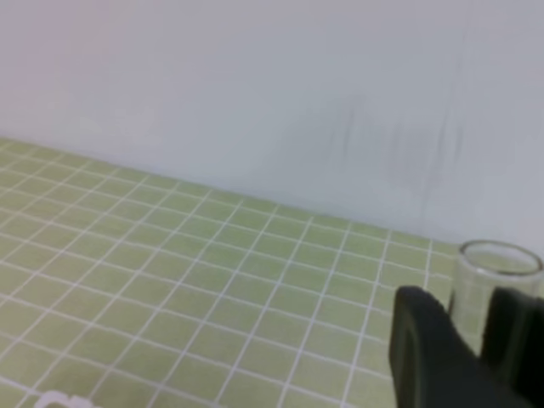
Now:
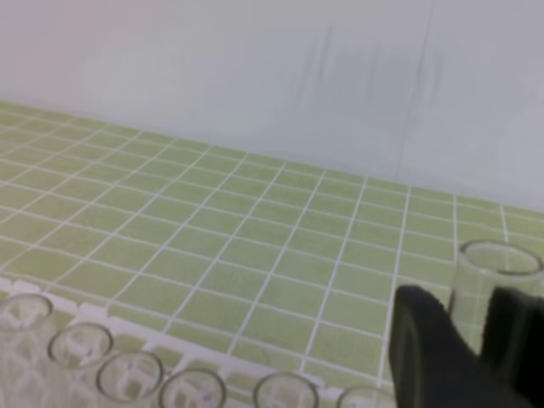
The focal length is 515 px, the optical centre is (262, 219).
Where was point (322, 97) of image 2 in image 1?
[348, 157]
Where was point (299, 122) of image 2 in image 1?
[327, 178]
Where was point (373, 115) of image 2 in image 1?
[397, 175]
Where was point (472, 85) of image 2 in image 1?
[493, 153]
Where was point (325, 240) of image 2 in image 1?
[350, 310]
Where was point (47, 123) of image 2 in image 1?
[92, 175]
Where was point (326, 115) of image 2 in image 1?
[353, 173]
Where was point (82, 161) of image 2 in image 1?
[128, 220]
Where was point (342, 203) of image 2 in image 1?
[367, 263]
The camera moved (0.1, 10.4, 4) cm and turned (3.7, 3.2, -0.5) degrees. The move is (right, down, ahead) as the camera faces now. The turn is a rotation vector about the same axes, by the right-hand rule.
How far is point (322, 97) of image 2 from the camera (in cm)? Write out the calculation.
In image 1: (348, 157)
Lens distortion: small
Corrected for the turn = (348, 157) rotated by (-3.7, -3.2, 0.5) degrees = (319, 191)
Shift in y = 191 - 97 = 94 px
Pixels from centre = 191 - 219 = -28 px
Depth = (focal length * move down - pixels from centre * move ahead) / shift = (515 * 10.4 - (-28) * 4) / 94 = (5356 - (-112)) / 94 = 5468 / 94 = 58.2 cm
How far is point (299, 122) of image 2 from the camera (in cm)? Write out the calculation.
In image 1: (327, 178)
Lens distortion: small
Corrected for the turn = (327, 178) rotated by (-3.7, -3.2, 0.5) degrees = (298, 212)
Shift in y = 212 - 122 = 90 px
Pixels from centre = 212 - 219 = -7 px
Depth = (focal length * move down - pixels from centre * move ahead) / shift = (515 * 10.4 - (-7) * 4) / 90 = (5356 - (-28)) / 90 = 5384 / 90 = 59.8 cm
